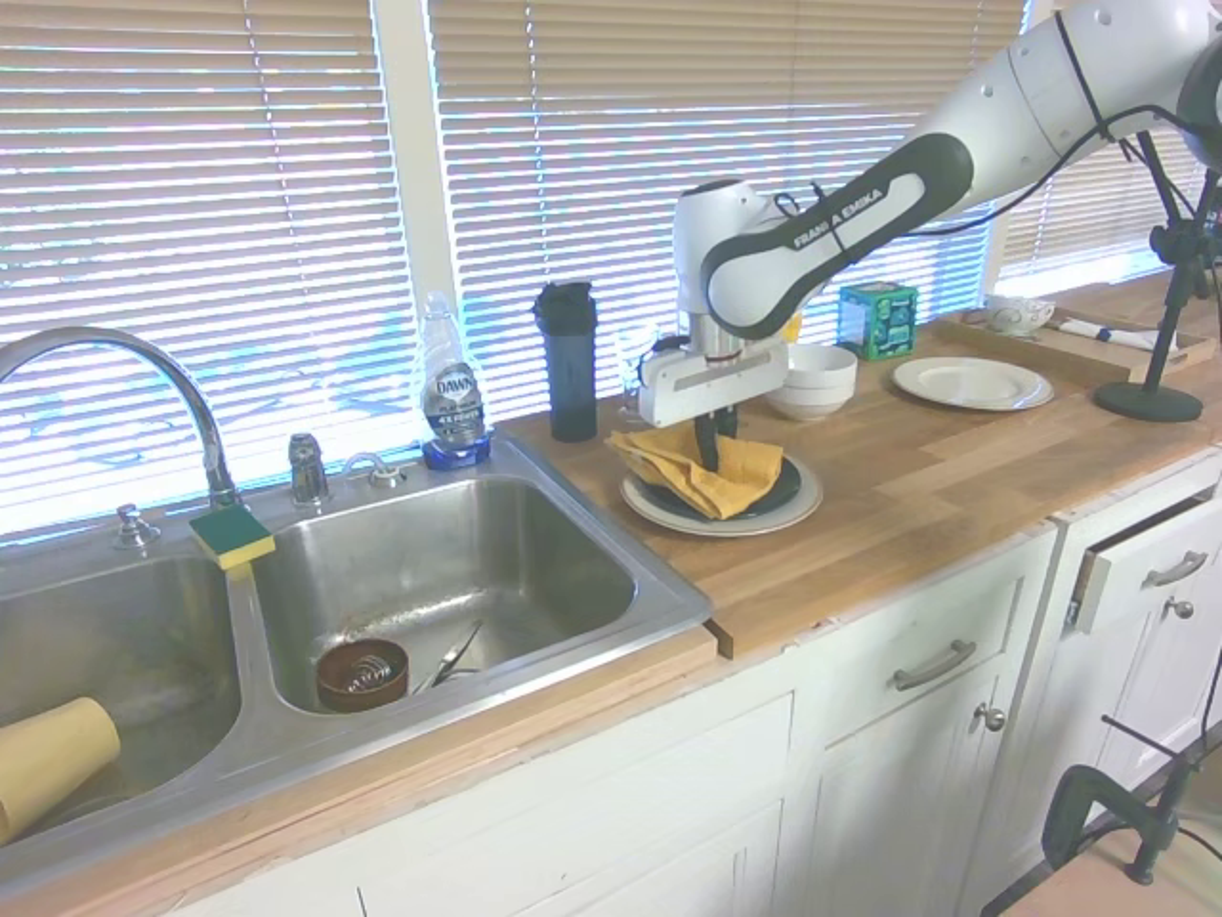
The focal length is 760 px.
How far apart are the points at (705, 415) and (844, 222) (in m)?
0.316
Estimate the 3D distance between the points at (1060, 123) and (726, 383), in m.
0.416
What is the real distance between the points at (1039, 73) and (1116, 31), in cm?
5.1
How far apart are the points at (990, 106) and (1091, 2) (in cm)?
9.0
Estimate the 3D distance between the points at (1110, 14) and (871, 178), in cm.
18.7
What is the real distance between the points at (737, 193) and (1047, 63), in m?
0.289
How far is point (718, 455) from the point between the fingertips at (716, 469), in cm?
2.9
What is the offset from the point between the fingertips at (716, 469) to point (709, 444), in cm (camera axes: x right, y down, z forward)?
-1.4, -3.1, -3.1
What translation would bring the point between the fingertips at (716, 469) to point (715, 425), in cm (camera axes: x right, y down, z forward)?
-0.9, -5.4, -4.5
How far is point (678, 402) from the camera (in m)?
0.875
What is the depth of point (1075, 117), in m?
0.575
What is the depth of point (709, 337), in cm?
84.4
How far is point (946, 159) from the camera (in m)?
0.602
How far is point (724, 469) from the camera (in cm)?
96.2
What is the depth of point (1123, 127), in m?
0.581
